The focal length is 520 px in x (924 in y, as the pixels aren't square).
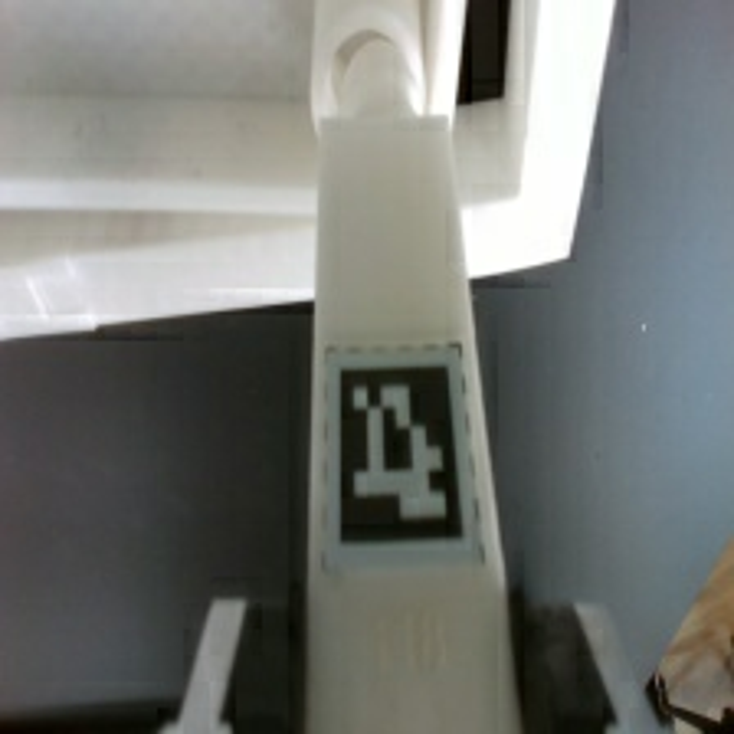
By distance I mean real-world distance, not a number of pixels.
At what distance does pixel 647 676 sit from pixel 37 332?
0.484 metres

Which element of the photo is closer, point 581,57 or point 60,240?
point 581,57

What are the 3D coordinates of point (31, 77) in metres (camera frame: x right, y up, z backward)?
(-0.116, 0.054, -0.176)

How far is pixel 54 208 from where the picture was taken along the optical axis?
0.177 m

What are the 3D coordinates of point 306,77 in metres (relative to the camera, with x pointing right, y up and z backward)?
(-0.023, 0.055, -0.178)

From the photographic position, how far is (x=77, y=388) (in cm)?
26.0

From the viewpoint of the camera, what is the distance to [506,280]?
0.760 feet

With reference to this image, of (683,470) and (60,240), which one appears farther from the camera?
(683,470)

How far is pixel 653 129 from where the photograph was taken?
19.7 centimetres

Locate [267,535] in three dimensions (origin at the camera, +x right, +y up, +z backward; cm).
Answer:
(-6.7, -6.3, -33.1)

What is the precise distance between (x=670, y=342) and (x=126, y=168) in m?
0.244

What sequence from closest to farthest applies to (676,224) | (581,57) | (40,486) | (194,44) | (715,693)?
(581,57), (194,44), (676,224), (40,486), (715,693)

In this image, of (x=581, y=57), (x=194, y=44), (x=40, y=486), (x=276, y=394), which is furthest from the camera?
(x=40, y=486)

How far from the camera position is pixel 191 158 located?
177 millimetres

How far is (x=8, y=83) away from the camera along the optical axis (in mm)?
177

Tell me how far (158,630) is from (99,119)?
274mm

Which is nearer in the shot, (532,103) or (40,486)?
(532,103)

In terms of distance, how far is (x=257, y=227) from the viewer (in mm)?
173

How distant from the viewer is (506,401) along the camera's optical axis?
27.3 centimetres

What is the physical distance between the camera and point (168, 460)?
0.291m

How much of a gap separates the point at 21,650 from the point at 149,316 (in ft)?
1.041

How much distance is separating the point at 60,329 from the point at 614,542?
32.4cm

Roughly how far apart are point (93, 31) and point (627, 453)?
0.284m
